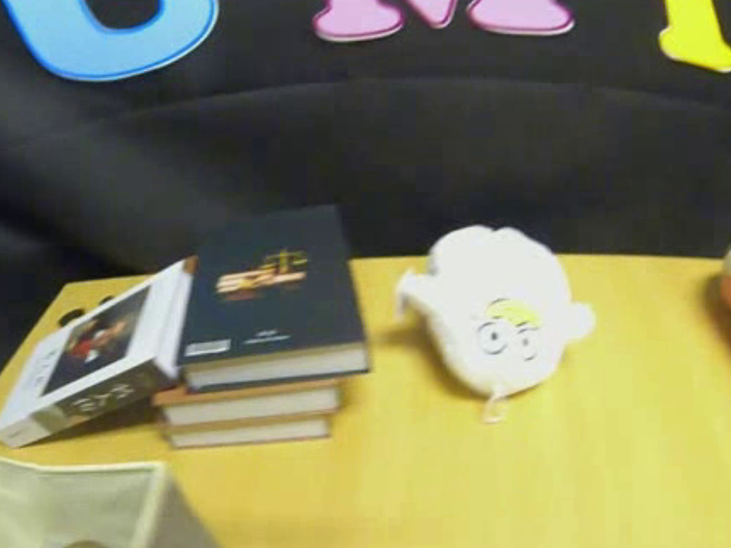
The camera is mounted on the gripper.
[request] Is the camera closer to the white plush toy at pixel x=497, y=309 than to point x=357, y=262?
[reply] yes
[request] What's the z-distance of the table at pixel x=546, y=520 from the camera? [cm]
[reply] The depth is 39.7 cm.
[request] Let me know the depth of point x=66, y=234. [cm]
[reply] Roughly 80.2 cm from the viewpoint.
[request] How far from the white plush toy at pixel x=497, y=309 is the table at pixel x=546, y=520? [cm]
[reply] About 20.9 cm.
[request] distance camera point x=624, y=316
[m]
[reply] About 0.610 m from the camera.
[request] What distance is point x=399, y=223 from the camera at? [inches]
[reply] Somewhere near 32.4 in.
